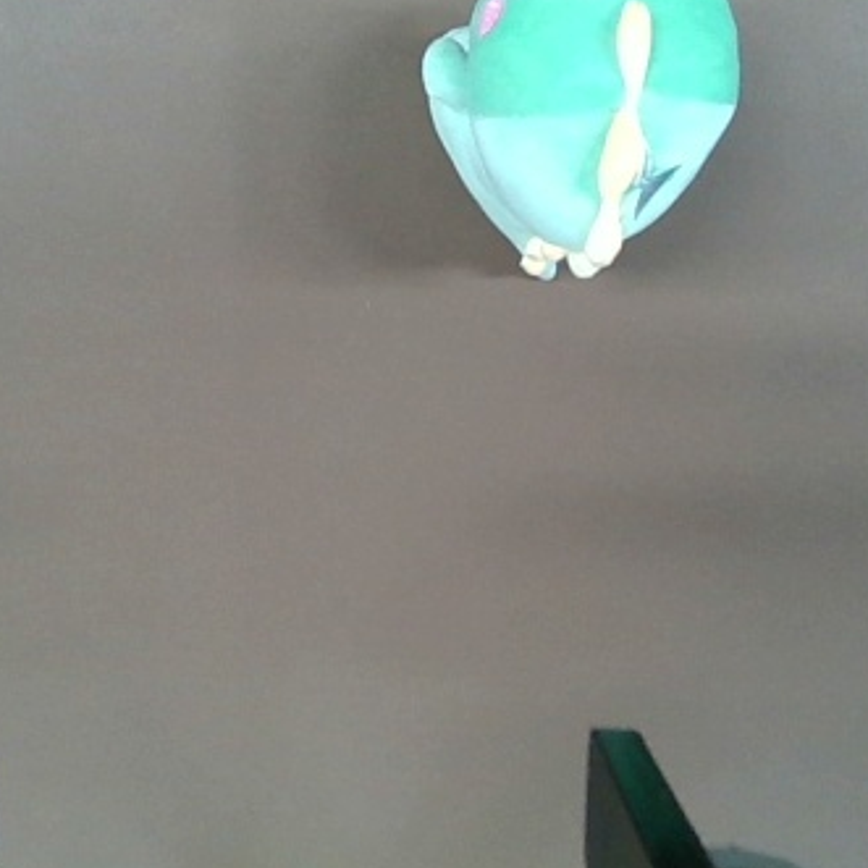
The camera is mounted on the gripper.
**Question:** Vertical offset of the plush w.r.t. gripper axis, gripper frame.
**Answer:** Nudge it 13.8 centimetres up.

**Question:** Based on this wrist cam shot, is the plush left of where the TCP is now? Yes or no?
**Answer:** no

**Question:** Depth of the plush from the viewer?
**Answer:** The camera is 35.9 centimetres from the plush.

